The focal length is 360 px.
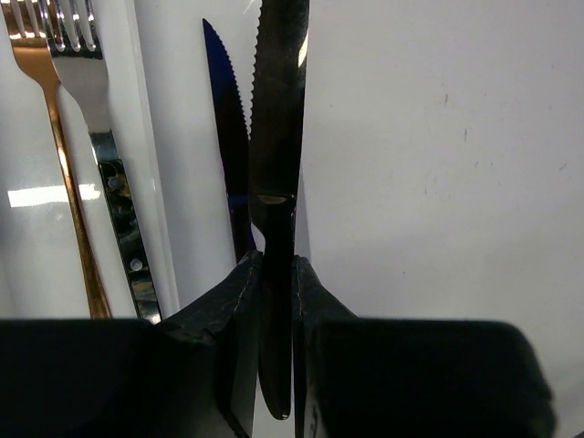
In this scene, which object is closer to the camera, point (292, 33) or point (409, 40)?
point (292, 33)

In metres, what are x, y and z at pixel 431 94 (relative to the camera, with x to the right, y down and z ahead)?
(0.113, -0.104, 0.289)

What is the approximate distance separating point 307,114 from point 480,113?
0.172 metres

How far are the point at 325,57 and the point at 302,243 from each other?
5.13 inches

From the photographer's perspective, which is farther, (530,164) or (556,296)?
(556,296)

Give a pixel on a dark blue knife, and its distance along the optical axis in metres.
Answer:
(228, 138), 0.220 metres

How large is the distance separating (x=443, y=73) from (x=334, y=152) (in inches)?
4.89

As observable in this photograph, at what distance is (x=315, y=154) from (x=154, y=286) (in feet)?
0.446

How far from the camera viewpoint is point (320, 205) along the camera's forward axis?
257 millimetres

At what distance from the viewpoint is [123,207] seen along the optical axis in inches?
7.48

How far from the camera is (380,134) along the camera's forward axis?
0.894 feet

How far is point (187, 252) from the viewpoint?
217 mm

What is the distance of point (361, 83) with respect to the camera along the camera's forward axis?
261 mm

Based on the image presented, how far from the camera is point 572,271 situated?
39.8 centimetres

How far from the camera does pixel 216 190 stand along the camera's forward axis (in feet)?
0.732

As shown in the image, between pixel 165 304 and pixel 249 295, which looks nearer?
pixel 249 295

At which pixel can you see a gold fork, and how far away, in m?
[57,136], 0.182 m

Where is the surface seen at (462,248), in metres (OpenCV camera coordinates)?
(0.153, 0.024, 0.321)

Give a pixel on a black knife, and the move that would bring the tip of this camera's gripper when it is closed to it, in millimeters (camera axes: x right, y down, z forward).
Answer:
(276,164), offset (0, -38, -14)

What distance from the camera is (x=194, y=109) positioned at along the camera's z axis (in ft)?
0.697

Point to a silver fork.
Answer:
(100, 164)
